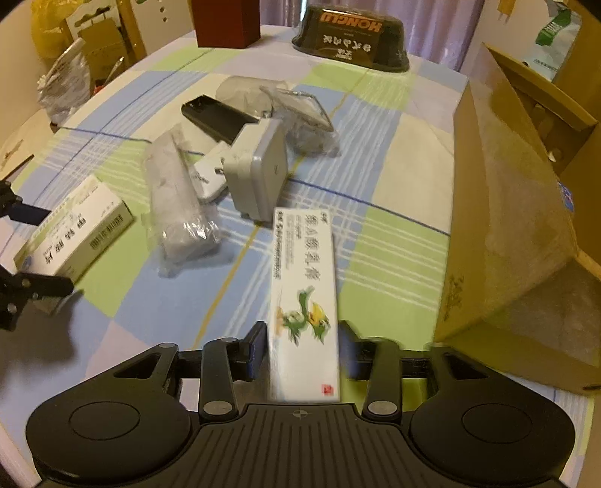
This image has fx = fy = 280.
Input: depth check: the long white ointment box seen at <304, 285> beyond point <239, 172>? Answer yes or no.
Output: No
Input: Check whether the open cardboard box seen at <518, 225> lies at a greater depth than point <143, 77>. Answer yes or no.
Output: No
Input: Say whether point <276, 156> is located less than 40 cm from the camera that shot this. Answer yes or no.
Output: Yes
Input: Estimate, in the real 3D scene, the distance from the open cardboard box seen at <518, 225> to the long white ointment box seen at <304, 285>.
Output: 11.5 cm
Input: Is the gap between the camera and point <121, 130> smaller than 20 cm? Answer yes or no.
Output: No
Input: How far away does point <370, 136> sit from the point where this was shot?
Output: 27.3 cm
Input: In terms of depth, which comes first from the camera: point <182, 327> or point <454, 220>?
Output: Point <182, 327>
